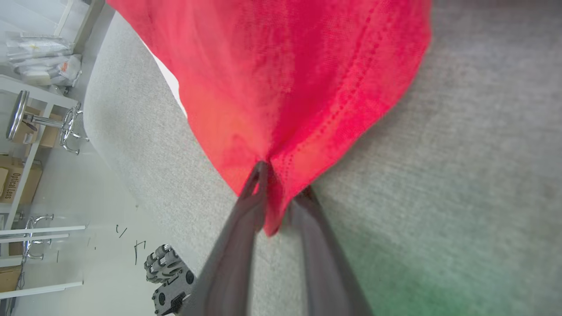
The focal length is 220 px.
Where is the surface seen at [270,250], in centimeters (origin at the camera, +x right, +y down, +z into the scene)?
(-0.4, 4.1, 9.6)

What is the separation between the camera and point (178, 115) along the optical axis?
154 mm

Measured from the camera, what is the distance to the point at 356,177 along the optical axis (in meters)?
0.087

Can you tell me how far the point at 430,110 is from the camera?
0.076 meters

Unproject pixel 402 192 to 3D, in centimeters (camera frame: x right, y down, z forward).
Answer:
(4.4, 1.3, 7.7)

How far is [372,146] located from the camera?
3.36 inches

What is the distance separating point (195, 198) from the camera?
13.5cm

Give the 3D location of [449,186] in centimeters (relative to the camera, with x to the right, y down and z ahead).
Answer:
(5.6, 1.0, 7.0)

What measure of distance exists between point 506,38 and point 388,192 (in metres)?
0.064

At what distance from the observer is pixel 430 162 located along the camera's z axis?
7.4 centimetres

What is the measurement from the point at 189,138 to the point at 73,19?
2871 millimetres

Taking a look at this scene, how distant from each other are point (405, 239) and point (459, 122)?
44 millimetres

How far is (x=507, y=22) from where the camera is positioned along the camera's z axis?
6.7cm

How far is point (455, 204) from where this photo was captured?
6.9cm

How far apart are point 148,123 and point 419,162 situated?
0.192 meters

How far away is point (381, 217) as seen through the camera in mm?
79

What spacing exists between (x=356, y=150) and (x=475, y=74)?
4.6cm

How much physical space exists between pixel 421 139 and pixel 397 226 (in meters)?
0.032
